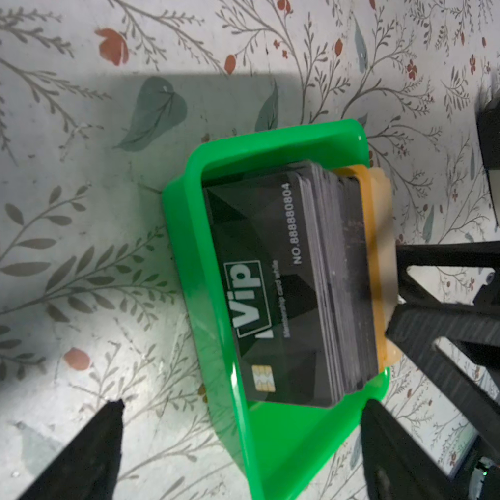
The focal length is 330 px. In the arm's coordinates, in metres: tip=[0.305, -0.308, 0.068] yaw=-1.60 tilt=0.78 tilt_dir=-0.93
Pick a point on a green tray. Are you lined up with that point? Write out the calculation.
Green tray: at (279, 477)
Where the gripper would land if lowered vertically: (157, 362)
Offset right in the image ≈ 0.039 m
Offset up in the image ≈ -0.045 m
Image right, in the arm's axes = (cos(yaw), sin(yaw)) = (cos(-1.60), sin(-1.60)) = (-0.029, -1.000)
Image up, in the arm's axes = (-sin(yaw), cos(yaw)) = (1.000, -0.029)
Move = offset right × image right + offset up × image up = 0.039 × (-0.029, -1.000) + (-0.045) × (1.000, -0.029) = (-0.046, -0.038) m
Target = tip + move = (0.305, -0.308) + (-0.046, -0.038) = (0.259, -0.346) m
Length of the move = √((-0.046)² + (-0.038)²) = 0.060 m
Lined up (within 0.02 m)? 0.060 ≥ 0.02, so no
